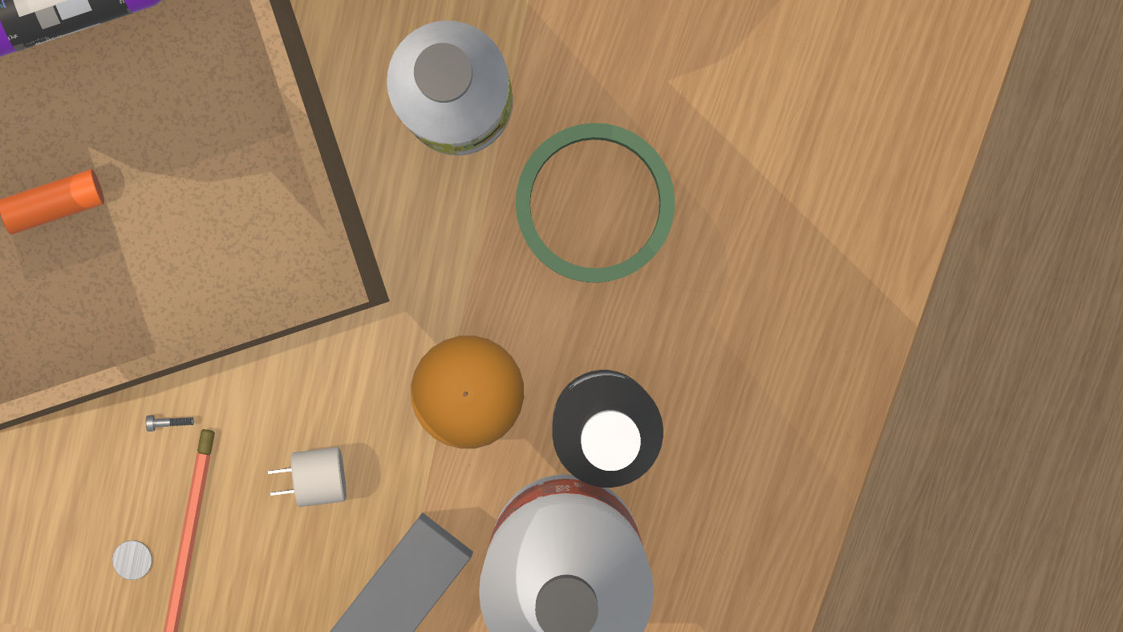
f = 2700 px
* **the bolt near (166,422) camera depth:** 1.59 m
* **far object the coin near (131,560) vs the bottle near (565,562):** the coin
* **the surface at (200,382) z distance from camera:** 1.59 m
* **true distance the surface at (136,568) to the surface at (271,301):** 0.18 m
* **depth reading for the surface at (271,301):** 1.59 m
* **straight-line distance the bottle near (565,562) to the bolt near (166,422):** 0.36 m
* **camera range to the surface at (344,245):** 1.42 m
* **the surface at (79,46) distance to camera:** 1.59 m
